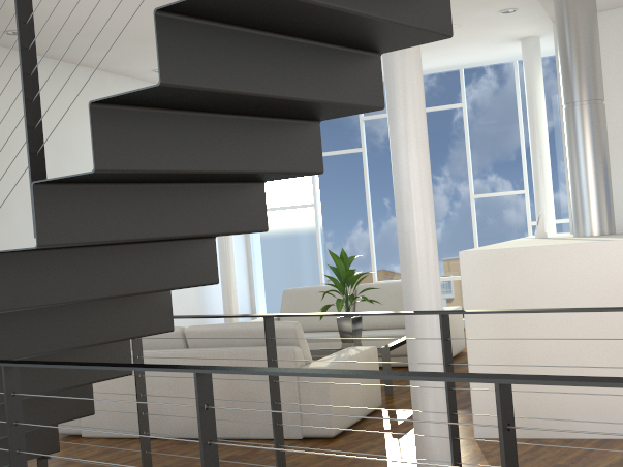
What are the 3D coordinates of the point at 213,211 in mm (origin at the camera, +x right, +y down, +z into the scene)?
(-305, -69, 2840)

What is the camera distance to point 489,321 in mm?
4105

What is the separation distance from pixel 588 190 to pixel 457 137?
3.75 metres

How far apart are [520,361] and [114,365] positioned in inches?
95.0

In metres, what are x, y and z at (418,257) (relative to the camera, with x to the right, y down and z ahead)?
(0.41, 0.09, 3.49)

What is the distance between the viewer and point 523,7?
6.30m

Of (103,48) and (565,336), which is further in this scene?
(103,48)

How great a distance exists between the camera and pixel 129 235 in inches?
101

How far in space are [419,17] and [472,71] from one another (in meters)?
6.27

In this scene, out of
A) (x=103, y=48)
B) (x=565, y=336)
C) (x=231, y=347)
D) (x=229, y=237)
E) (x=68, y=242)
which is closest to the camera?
(x=68, y=242)

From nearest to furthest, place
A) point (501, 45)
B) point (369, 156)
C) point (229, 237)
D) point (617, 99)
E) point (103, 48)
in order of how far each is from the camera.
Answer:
point (617, 99)
point (103, 48)
point (501, 45)
point (229, 237)
point (369, 156)

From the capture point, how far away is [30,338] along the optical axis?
2845 millimetres

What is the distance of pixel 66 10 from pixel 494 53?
3955 mm

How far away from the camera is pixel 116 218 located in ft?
8.29

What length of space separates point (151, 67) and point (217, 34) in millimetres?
5200

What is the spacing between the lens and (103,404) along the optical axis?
478 centimetres

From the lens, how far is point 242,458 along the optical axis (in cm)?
411

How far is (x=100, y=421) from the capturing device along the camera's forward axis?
480cm

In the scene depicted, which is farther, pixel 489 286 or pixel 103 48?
pixel 103 48

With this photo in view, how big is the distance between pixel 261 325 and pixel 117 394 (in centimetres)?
89

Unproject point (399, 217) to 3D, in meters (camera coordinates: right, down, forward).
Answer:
(0.34, -0.06, 3.53)

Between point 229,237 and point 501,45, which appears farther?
point 229,237

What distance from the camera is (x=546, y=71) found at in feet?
27.3
